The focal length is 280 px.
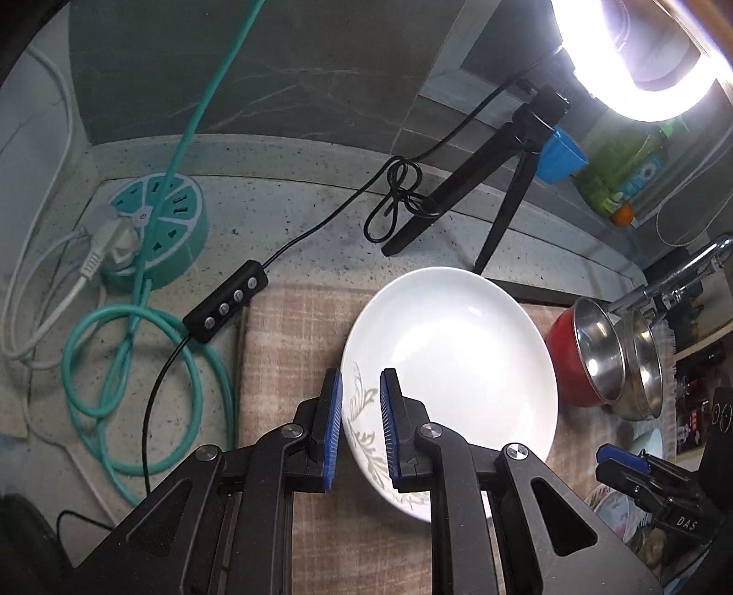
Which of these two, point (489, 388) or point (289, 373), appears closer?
point (289, 373)

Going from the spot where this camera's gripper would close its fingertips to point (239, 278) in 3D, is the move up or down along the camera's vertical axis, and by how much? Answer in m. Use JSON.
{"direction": "up", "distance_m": 0.052}

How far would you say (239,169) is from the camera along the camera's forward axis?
9.69 inches

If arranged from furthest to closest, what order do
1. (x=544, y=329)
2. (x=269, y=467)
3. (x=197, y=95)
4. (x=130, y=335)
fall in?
(x=544, y=329) → (x=197, y=95) → (x=130, y=335) → (x=269, y=467)

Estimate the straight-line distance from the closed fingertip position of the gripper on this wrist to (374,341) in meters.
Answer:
0.044

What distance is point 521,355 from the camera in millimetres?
203

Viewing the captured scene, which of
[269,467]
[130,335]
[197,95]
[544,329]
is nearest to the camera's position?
[269,467]

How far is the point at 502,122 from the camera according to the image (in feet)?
1.034

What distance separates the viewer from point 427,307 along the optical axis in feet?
0.642

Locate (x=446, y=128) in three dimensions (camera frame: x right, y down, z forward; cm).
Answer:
(9.6, -19.8, 26.4)

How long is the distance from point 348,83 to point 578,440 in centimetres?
41.2

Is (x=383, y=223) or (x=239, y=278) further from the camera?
(x=383, y=223)

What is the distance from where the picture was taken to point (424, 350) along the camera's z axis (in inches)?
7.60

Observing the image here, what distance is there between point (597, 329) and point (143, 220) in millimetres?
448

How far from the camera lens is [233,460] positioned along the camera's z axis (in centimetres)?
6.9

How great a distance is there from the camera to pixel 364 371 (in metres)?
0.165

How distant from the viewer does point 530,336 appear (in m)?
0.201

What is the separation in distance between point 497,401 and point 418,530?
0.375 ft

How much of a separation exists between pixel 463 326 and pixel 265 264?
0.157 meters

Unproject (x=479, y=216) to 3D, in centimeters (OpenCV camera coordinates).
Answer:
(15.4, -11.4, 33.4)

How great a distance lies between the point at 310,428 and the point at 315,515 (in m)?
0.096

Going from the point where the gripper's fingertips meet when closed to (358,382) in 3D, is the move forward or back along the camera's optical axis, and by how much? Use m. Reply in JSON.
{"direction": "forward", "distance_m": 0.029}

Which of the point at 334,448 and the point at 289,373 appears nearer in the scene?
the point at 334,448

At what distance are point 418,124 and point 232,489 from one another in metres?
0.321

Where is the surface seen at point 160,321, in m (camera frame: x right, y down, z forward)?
(-0.126, 0.011, 0.143)

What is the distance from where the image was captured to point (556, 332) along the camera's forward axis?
0.696ft

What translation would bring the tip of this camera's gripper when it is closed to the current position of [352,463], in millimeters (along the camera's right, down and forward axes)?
(-5, 61, 19)
